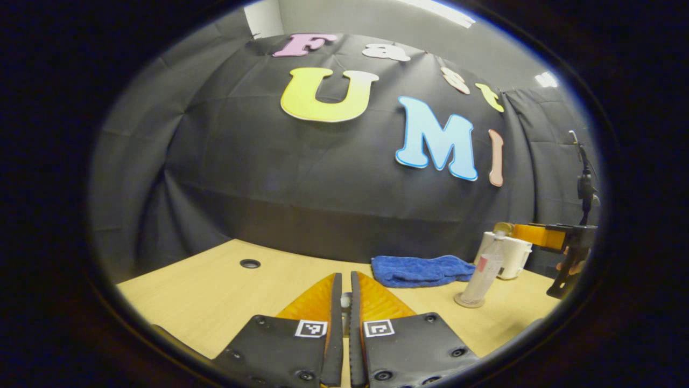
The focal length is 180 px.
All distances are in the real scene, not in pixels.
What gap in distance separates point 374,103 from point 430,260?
67.0 centimetres

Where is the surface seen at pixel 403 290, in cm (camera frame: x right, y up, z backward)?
(15.2, -26.8, -36.5)

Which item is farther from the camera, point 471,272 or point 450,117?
point 450,117

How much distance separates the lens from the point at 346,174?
529 mm

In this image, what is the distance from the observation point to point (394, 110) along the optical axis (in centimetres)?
53.1

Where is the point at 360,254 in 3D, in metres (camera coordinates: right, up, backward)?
(0.052, -0.205, -0.533)

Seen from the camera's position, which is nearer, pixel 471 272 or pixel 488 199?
pixel 471 272

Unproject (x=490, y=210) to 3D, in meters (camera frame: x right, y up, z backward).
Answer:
(0.598, -0.058, -0.515)

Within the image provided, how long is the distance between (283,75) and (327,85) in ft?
0.679

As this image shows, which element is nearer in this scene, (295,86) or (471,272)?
(471,272)

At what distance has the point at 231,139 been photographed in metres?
0.495

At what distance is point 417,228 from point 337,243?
26.8 centimetres

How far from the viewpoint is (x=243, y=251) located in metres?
0.446

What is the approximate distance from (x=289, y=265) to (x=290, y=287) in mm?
120

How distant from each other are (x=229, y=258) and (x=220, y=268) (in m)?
0.070

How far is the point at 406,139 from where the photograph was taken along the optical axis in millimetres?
528

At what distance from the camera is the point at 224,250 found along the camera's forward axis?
16.14 inches

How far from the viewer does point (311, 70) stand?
531mm

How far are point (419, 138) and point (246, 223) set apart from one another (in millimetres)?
693

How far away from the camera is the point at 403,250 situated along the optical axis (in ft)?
1.742

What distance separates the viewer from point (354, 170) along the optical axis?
52.9 cm
